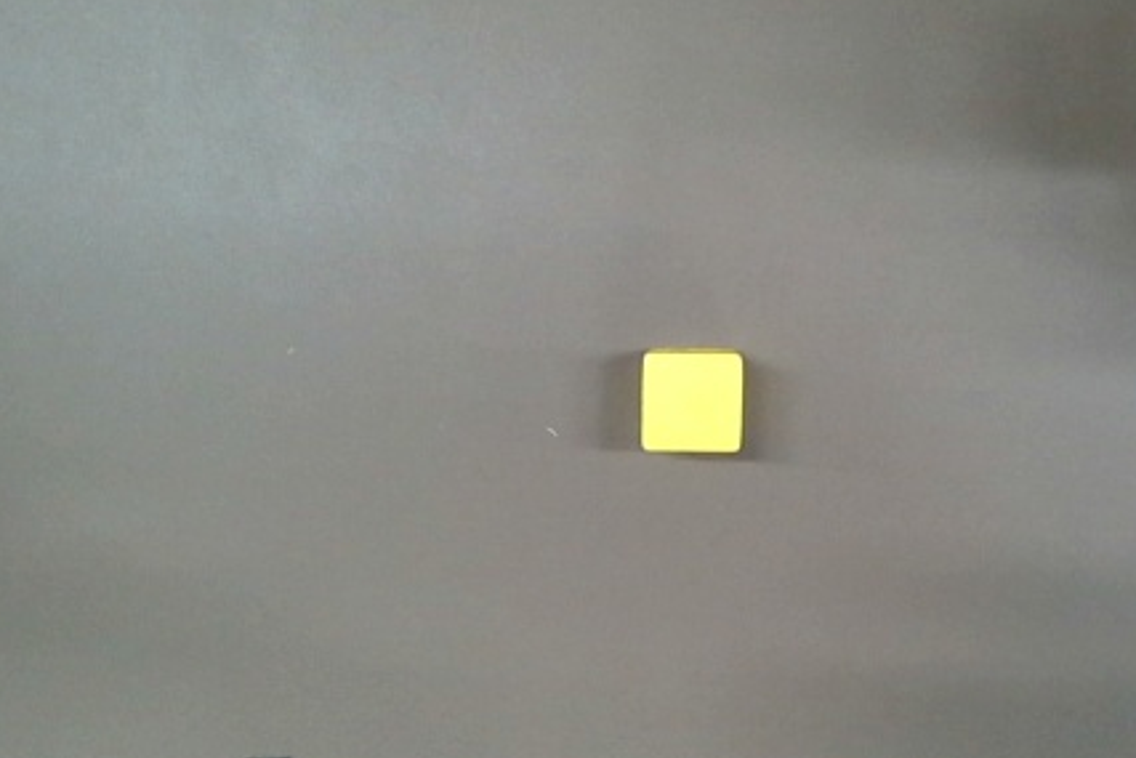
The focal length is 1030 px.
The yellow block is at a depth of 0.516 meters.
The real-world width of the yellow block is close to 0.049 meters.
